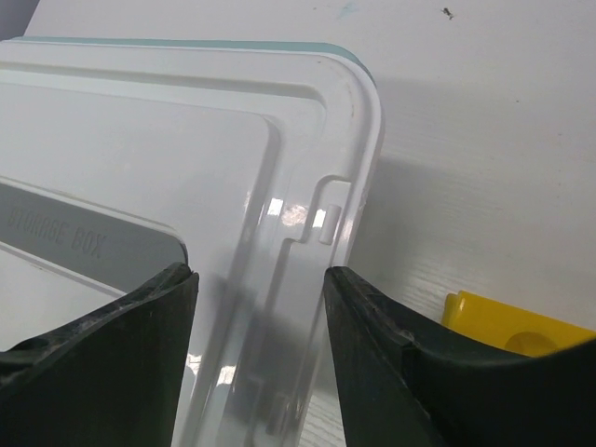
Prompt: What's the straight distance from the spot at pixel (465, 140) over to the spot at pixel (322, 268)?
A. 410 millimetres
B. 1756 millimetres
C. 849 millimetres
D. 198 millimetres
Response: D

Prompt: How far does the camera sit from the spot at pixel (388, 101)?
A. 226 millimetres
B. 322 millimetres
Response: B

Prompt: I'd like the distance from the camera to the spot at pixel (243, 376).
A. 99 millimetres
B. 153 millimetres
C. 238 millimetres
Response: B

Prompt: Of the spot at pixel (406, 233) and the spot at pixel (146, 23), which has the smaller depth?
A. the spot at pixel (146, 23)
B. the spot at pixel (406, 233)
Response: B

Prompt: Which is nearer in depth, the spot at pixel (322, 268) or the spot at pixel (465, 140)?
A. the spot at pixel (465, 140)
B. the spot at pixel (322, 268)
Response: B

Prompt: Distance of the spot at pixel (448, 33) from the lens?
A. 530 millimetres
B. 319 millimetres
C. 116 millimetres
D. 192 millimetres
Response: B

